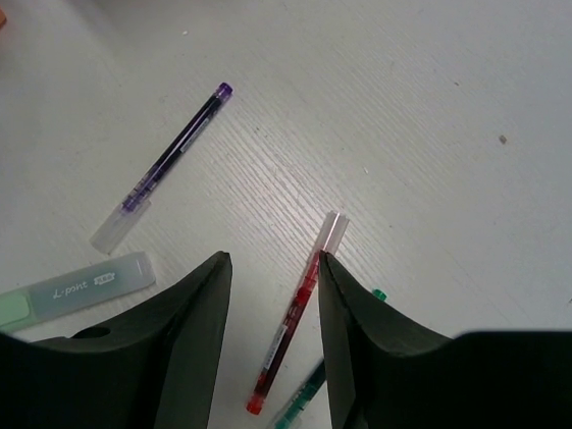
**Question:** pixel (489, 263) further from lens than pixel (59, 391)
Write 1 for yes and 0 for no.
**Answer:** 1

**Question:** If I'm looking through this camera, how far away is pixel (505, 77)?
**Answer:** 31.2 centimeters

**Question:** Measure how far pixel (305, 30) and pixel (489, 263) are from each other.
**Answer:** 22.1 centimeters

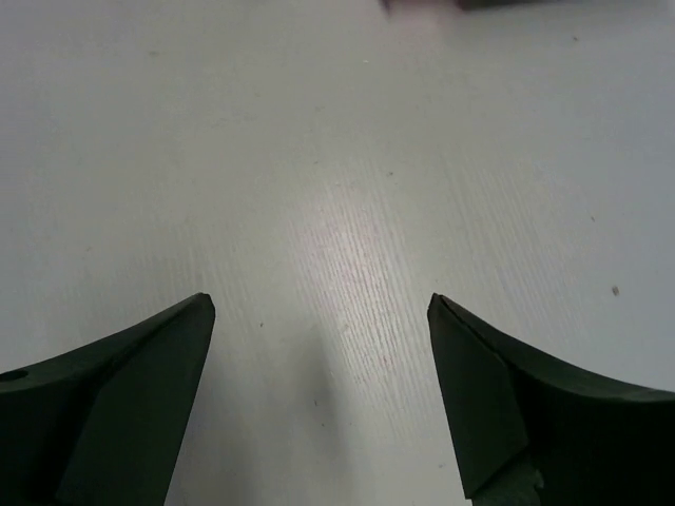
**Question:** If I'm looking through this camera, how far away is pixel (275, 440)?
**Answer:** 25.6 centimeters

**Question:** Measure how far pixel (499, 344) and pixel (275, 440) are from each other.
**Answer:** 19.8 centimeters

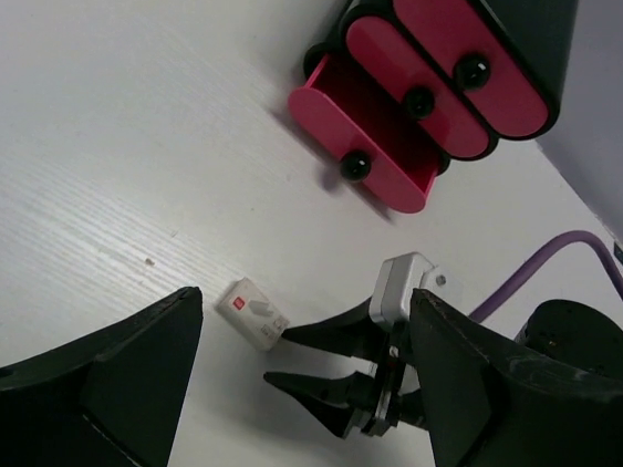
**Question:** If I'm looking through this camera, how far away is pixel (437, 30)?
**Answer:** 35.2 centimeters

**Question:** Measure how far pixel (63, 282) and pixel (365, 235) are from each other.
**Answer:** 28.2 centimeters

